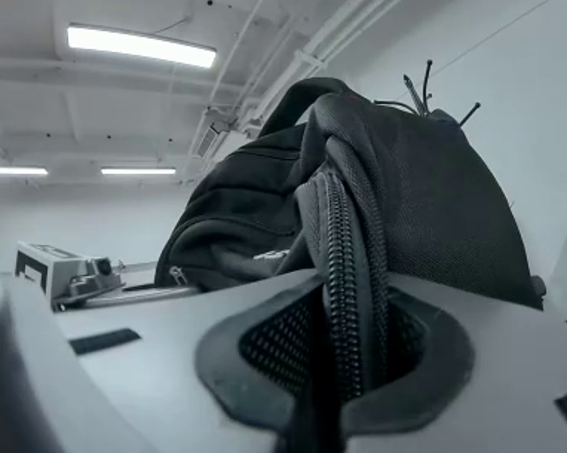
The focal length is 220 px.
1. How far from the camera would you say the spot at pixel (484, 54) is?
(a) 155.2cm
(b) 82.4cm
b
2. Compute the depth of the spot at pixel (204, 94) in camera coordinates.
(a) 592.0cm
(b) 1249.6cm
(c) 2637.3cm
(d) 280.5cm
d
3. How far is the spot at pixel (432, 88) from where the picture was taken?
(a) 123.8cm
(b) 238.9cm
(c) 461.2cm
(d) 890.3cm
a
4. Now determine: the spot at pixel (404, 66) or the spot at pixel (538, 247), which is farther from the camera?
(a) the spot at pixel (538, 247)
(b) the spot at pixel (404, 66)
b
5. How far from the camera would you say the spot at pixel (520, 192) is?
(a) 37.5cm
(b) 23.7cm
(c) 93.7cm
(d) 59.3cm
c
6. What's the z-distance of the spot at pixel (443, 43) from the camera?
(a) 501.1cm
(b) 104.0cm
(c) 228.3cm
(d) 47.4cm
b
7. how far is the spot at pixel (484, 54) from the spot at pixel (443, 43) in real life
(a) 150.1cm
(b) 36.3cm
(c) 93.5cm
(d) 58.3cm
b
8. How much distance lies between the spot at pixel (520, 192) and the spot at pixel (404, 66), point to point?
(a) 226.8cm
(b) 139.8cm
b
